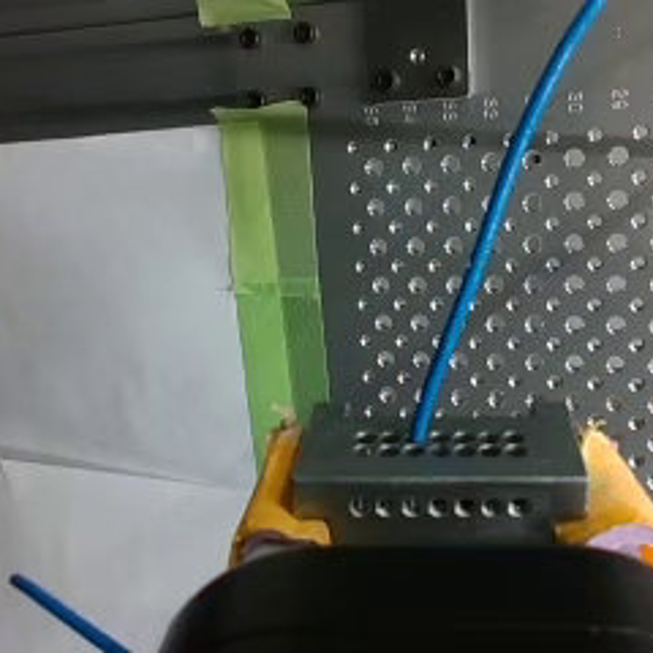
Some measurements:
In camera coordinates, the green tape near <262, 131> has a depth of 16.7 inches.
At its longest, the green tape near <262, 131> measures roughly 6.3 inches.
